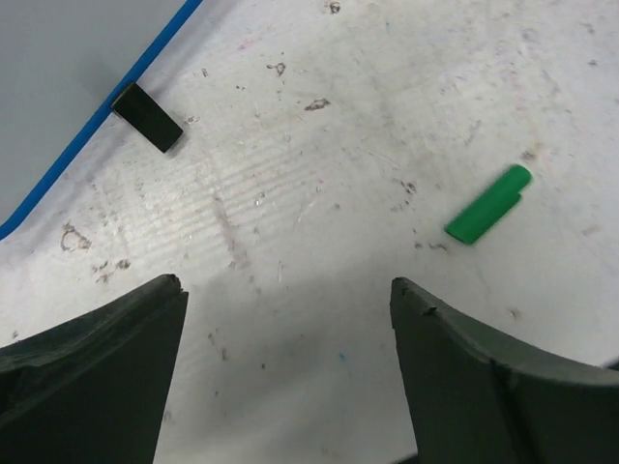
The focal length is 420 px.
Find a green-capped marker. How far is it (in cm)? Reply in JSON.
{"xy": [481, 215], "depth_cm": 17.9}
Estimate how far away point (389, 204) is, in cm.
18.3
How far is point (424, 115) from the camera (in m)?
0.184
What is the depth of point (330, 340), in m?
0.182
